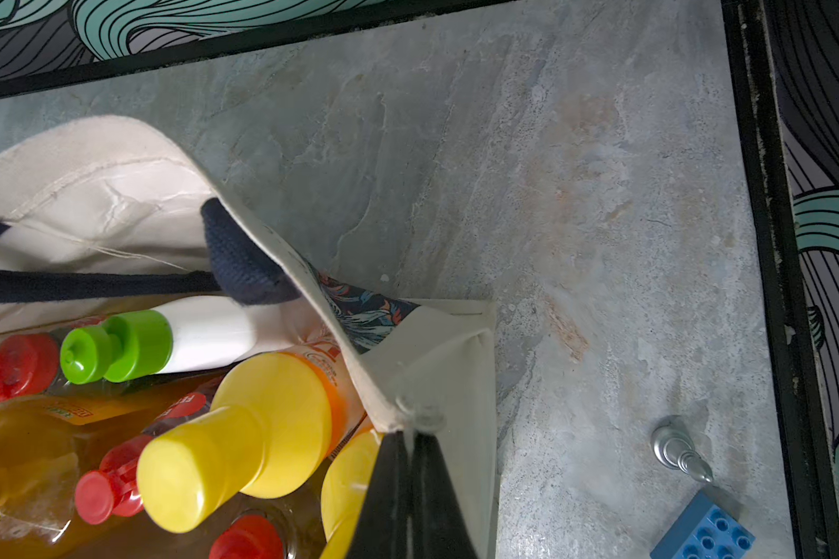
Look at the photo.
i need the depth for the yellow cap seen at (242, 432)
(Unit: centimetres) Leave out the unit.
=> 12.9
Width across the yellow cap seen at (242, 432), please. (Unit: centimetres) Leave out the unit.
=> 3.0
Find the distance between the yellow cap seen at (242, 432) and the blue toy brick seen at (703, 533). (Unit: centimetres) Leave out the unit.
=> 33.3
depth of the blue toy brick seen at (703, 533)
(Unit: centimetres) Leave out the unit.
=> 25.9
